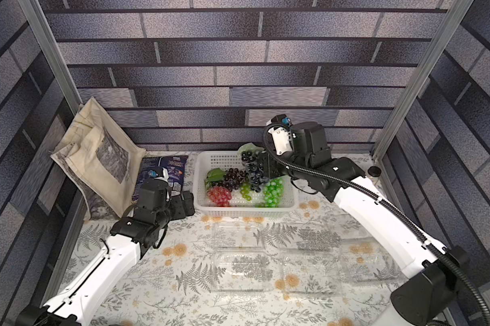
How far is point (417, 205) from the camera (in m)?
1.020
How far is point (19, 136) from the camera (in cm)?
78.8
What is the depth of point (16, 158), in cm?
77.9
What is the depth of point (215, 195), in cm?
103.0
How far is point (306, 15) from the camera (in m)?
0.867
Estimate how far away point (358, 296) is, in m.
0.864
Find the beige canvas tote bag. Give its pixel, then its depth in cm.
(102, 162), 96.0 cm
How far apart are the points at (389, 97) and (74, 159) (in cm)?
109.8
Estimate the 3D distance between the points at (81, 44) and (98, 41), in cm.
5.6
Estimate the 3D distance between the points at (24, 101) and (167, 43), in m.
0.447
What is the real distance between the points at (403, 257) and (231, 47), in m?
0.770
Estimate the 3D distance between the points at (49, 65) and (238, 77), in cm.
61.5
